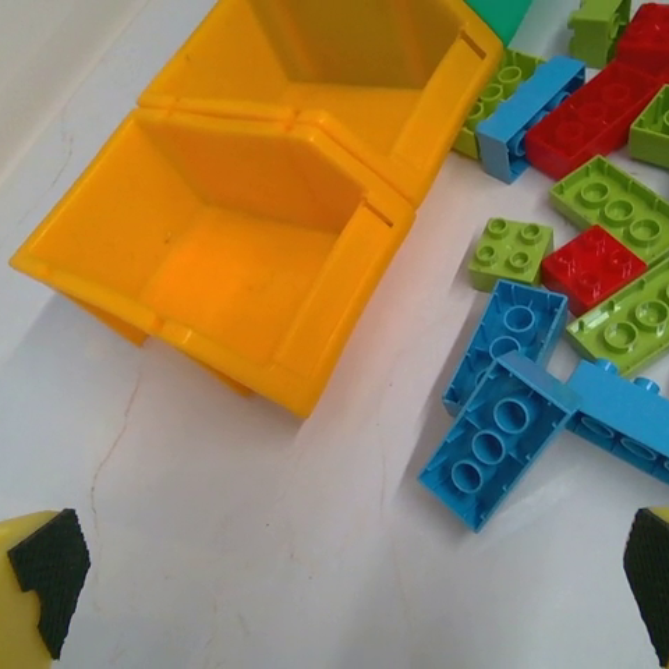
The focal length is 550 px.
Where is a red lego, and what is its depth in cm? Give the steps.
Location: (594, 265)
Edges: (558, 290), (623, 245)
Apparent size = sqrt((623 - 558)^2 + (290 - 245)^2) = 79 px
Real size ≈ 3.4 cm
Distance from the camera = focal length * real size / apparent size = 550 * 3.4 / 79 = 23.7 cm
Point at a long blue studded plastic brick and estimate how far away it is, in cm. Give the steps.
Location: (501, 133)
Edges: (485, 171), (563, 55)
Apparent size = sqrt((563 - 485)^2 + (171 - 55)^2) = 140 px
Real size ≈ 7.2 cm
Distance from the camera = focal length * real size / apparent size = 550 * 7.2 / 140 = 28.3 cm
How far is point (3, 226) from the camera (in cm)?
46.6
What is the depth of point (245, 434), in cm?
28.5
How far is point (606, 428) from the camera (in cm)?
20.9
